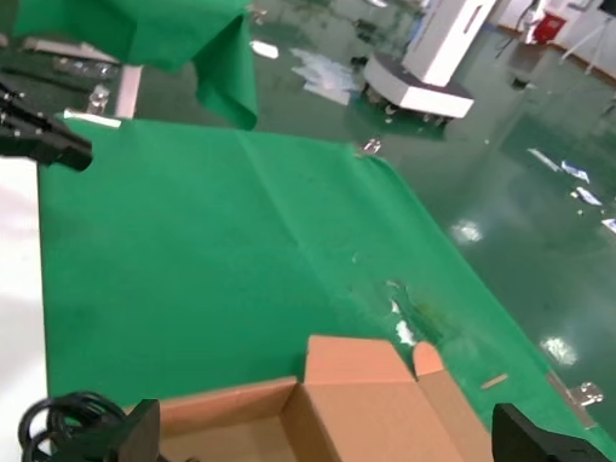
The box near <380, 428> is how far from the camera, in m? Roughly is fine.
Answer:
0.4 m
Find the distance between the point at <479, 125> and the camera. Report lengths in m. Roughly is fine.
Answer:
3.5 m
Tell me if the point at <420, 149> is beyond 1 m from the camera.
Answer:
yes
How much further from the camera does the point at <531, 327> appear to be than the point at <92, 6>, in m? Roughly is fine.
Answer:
0.8 m
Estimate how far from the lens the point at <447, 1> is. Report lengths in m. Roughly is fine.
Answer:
2.6 m
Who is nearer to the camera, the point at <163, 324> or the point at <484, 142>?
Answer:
the point at <163, 324>
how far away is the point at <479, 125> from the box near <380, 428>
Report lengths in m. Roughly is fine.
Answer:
3.4 m
